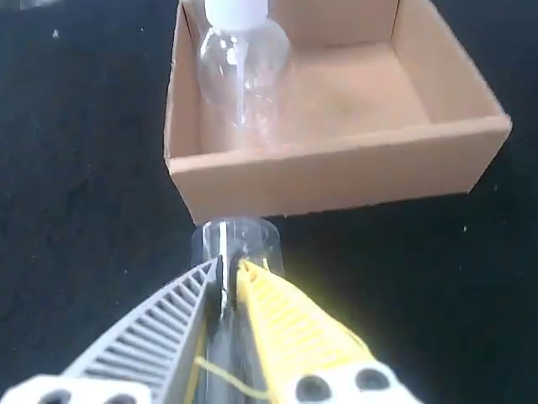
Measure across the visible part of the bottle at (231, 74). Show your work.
Physical size ≈ 3.9 cm
Edge pixels: (197, 74), (286, 74)
Size in the image = 286 - 197 = 89 px
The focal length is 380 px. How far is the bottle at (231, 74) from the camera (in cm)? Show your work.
Distance = focal length * physical size / size in the image = 380 * 3.9 / 89 = 16.7 cm
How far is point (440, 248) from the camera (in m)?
0.19
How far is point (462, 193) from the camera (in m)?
0.21
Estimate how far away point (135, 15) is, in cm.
34.7
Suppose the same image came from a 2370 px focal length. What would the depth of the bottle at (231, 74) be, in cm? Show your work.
Distance = focal length * physical size / size in the image = 2370 * 3.9 / 89 = 103.9 cm
